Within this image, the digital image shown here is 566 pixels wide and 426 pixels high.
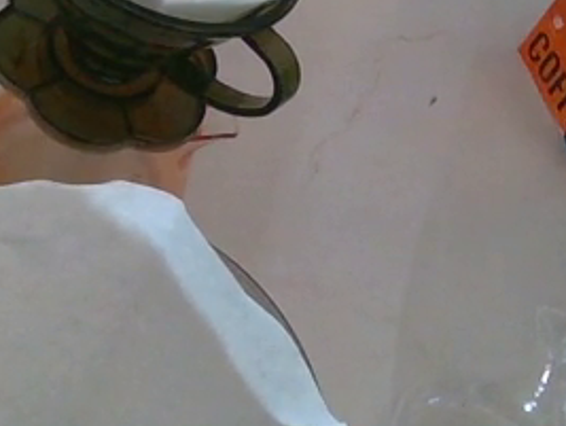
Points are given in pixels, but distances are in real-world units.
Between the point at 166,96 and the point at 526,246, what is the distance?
0.957 ft

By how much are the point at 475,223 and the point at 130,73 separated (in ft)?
0.918

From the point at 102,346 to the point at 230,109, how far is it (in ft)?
0.469

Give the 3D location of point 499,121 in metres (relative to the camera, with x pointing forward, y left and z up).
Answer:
(0.593, -0.150, 0.064)

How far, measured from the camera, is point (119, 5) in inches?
9.92

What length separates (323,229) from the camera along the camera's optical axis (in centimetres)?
46.4

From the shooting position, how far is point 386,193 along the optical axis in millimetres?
503

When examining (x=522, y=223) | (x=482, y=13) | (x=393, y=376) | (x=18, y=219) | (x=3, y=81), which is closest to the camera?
(x=18, y=219)

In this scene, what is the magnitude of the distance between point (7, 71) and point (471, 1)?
0.451 m

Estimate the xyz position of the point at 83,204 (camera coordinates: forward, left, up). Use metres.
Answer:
(0.187, 0.045, 0.002)

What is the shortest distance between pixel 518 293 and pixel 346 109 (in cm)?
15.1

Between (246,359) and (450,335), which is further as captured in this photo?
(450,335)

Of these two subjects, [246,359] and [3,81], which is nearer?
[246,359]

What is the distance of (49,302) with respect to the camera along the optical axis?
190 millimetres

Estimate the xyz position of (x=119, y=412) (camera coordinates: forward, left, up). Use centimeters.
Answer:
(20.1, 3.9, -4.8)

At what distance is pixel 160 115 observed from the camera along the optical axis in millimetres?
326

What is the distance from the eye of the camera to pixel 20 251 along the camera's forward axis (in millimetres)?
183

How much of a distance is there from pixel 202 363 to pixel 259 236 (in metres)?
0.248

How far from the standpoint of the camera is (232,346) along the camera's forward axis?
193 mm

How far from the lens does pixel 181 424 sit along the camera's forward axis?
0.199 m

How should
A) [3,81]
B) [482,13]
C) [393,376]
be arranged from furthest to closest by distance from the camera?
[482,13], [393,376], [3,81]

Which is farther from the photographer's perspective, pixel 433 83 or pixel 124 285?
pixel 433 83

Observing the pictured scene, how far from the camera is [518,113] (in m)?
0.608
